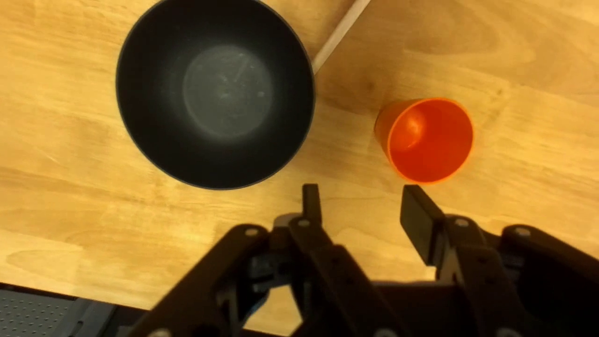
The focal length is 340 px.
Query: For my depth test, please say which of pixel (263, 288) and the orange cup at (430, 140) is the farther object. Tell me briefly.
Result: Looks like the orange cup at (430, 140).
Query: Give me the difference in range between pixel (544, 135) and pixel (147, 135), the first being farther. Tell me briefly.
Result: Estimated 72 mm.
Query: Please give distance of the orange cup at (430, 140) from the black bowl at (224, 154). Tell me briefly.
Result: Somewhere around 219 mm.
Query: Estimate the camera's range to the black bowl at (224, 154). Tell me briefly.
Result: Depth: 368 mm.
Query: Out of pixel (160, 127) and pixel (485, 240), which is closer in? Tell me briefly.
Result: Pixel (485, 240).
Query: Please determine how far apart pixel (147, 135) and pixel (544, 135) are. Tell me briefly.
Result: About 429 mm, straight-line.
